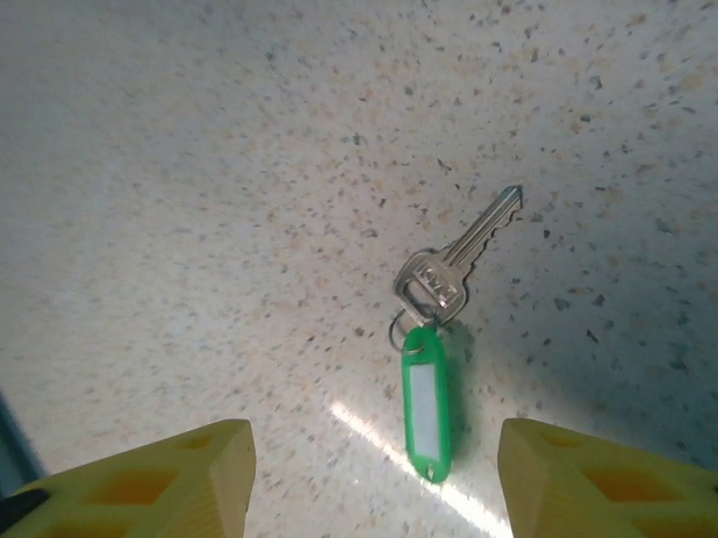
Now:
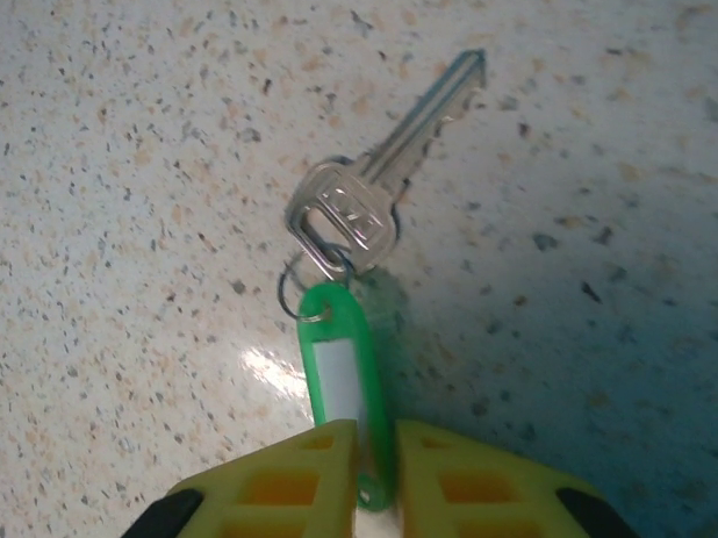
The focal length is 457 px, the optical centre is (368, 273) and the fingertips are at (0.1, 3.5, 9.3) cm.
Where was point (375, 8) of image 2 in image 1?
[453, 158]
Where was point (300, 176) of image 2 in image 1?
[404, 260]
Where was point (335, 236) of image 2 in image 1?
[426, 298]
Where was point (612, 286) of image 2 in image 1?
[605, 332]
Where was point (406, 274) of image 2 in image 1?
[472, 324]
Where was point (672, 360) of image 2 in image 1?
[646, 381]
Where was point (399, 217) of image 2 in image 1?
[468, 287]
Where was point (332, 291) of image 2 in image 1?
[425, 333]
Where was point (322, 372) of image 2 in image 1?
[414, 387]
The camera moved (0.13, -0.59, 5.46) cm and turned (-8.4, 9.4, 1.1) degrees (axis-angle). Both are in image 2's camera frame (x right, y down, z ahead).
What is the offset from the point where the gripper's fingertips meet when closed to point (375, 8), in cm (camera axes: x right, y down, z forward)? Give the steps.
Same point in image 1: (453, 158)
Lens distortion: small
With the camera's turn undone = (453, 158) rotated by (8.4, -9.4, -1.1) degrees = (376, 85)
Disparity in y = 85 - 8 = 77 px
Pixels from centre = 85 - 273 = -188 px
Depth = (focal length * move down - pixels from centre * move ahead) / disparity = (457 * (-0.59) - (-188) * 5.46) / 77 = (-269.63 - (-1026.48)) / 77 = 756.85 / 77 = 9.8 cm
Right of the camera = (x - centre x) * depth / focal length = (375 - 368) * 9.8 / 457 = 0.2 cm
Down from the camera = (y - centre y) * depth / focal length = (8 - 273) * 9.8 / 457 = -5.7 cm
From the fingertips = (right, down, depth) - fingertips = (0.2, -5.7, 9.8) - (0.1, 3.5, 9.3) = (0.1, -9.2, 0.5) cm
Between the fingers? no
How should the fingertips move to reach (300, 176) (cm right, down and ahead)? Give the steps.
Same point in image 1: (404, 260)
Lens distortion: small
With the camera's turn undone = (404, 260) rotated by (8.4, -9.4, -1.1) degrees = (328, 192)
Disparity in x = 328 - 300 = 28 px
Pixels from centre = 328 - 368 = -40 px
Depth = (focal length * move right - pixels from centre * move ahead) / disparity = (457 * 0.13 - (-40) * 5.46) / 28 = (59.41 - (-218.4)) / 28 = 277.81 / 28 = 9.9 cm
Right of the camera = (x - centre x) * depth / focal length = (300 - 368) * 9.9 / 457 = -1.5 cm
Down from the camera = (y - centre y) * depth / focal length = (176 - 273) * 9.9 / 457 = -2.1 cm
From the fingertips = (right, down, depth) - fingertips = (-1.5, -2.1, 9.9) - (0.1, 3.5, 9.3) = (-1.6, -5.6, 0.6) cm
Between the fingers? no
